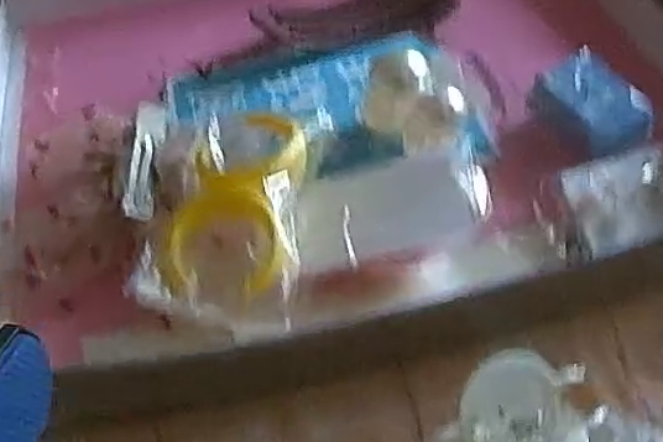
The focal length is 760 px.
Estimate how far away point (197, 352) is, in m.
0.19
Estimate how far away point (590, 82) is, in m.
0.29
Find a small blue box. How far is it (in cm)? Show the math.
Pixel: (585, 100)
Edge pixels: (549, 70), (636, 144)
Size in pixels = sqrt((636 - 549)^2 + (144 - 70)^2) = 114 px
True size ≈ 4.4 cm
Depth = focal length * true size / size in pixels = 760 * 4.4 / 114 = 29.3 cm
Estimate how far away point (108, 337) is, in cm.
23.3
